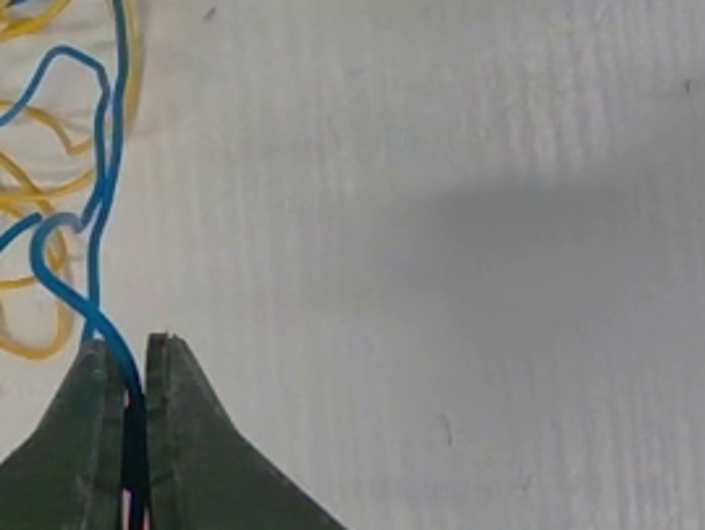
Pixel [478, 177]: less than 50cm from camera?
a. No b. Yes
b

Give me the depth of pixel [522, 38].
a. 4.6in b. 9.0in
b

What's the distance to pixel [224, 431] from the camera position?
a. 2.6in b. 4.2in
b

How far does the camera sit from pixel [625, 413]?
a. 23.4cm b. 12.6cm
a

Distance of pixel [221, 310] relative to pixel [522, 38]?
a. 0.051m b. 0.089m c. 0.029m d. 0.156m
b

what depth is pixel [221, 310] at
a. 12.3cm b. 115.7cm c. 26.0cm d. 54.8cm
c

